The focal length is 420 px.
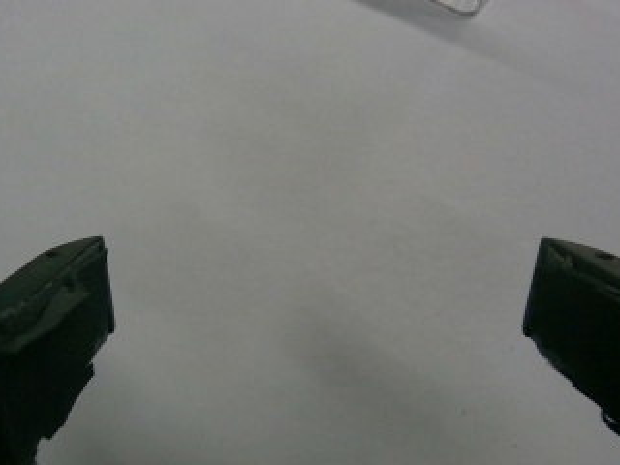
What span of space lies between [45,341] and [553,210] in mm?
190

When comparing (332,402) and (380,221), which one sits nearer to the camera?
(332,402)

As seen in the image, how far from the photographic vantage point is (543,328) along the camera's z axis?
8.7cm

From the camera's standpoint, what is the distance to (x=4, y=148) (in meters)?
0.182

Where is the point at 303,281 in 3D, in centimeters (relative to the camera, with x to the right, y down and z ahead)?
(-0.3, 1.9, 16.4)

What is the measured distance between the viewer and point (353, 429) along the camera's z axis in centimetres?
14.4

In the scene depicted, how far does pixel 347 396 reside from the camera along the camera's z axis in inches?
5.84

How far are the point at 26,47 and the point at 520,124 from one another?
0.817 feet

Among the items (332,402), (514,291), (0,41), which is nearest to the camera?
(332,402)

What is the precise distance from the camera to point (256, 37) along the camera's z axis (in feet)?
0.705

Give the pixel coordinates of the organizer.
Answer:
(458, 6)

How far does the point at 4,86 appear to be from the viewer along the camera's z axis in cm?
19.6

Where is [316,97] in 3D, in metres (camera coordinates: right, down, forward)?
(0.003, -0.064, 0.201)

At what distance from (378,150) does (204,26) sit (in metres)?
0.115

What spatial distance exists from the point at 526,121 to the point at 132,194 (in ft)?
0.594

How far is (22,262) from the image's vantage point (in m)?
0.160

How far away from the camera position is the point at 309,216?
0.175 m

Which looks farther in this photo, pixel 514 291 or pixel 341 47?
pixel 341 47
